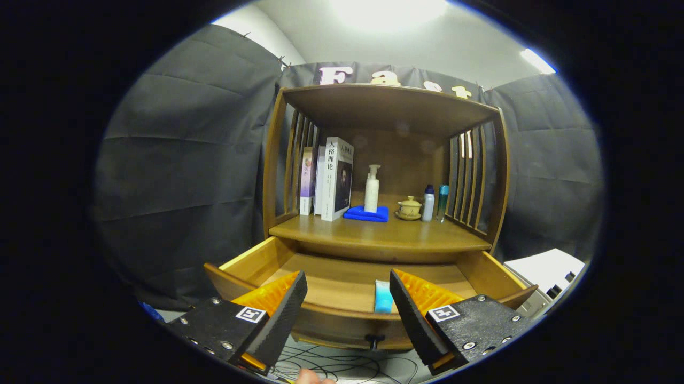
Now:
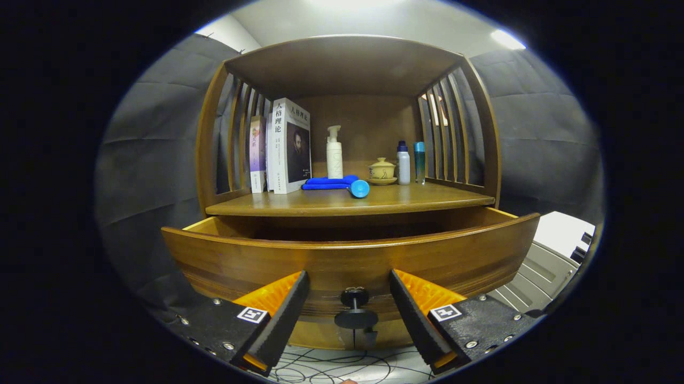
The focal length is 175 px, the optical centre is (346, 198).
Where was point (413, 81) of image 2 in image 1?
[448, 127]
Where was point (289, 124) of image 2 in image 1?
[339, 161]
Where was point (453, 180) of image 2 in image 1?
[467, 222]
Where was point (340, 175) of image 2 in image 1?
[374, 208]
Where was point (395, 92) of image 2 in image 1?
[431, 132]
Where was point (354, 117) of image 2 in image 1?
[392, 151]
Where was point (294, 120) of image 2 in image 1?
[343, 157]
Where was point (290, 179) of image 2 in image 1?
[336, 209]
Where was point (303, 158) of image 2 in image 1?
[346, 189]
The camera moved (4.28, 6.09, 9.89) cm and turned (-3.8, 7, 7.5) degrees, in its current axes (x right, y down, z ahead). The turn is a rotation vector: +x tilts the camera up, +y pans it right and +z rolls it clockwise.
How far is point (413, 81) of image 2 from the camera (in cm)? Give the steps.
Match in image 1: (448, 127)
Lens distortion: too large to triangulate
Depth ≈ 38.2 cm
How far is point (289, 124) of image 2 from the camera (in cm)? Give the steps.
Match in image 1: (339, 161)
Lens distortion: too large to triangulate
Depth ≈ 37.6 cm
